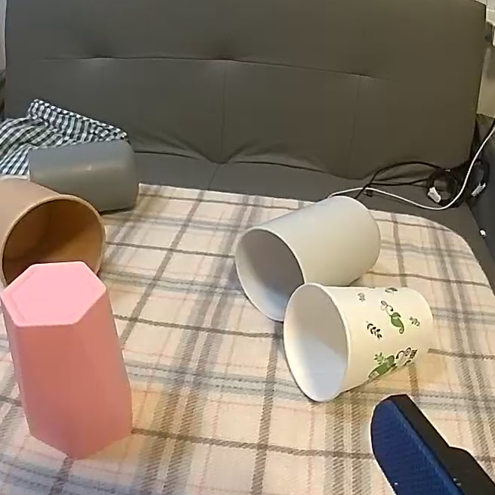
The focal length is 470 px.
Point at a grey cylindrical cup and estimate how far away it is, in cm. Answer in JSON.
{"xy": [94, 172], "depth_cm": 42.5}
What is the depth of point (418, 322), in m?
0.262
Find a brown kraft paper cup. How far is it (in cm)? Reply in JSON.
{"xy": [13, 220], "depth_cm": 30.2}
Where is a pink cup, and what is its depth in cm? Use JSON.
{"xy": [64, 343], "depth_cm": 20.4}
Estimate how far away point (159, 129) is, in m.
1.054
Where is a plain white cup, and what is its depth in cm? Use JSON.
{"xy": [329, 240], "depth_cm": 31.5}
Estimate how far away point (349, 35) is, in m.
0.857
